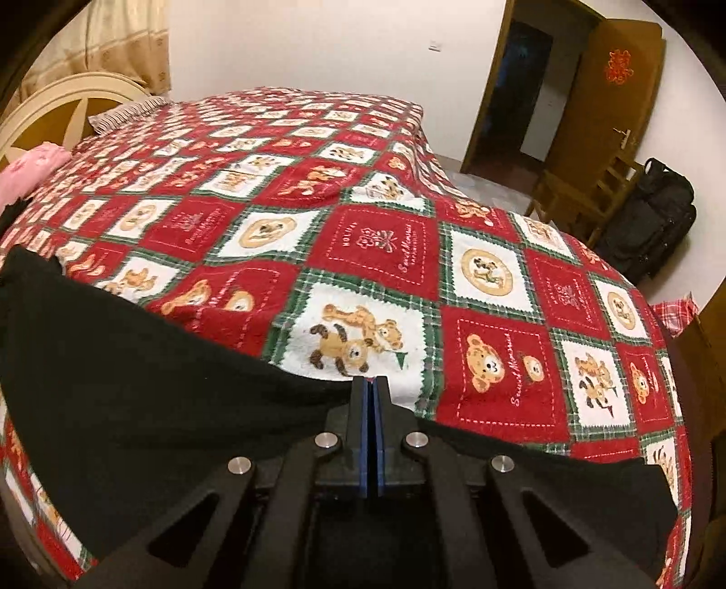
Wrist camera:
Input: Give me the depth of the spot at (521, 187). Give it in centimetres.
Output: about 222.9 centimetres
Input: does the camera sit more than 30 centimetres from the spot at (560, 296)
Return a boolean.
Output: false
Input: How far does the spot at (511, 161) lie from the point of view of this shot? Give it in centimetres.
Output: about 290.4 centimetres
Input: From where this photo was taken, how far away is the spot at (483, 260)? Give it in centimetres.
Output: about 22.5 centimetres
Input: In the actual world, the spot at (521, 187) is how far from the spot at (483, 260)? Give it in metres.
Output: about 2.722 metres
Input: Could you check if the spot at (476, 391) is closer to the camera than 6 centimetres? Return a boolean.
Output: false
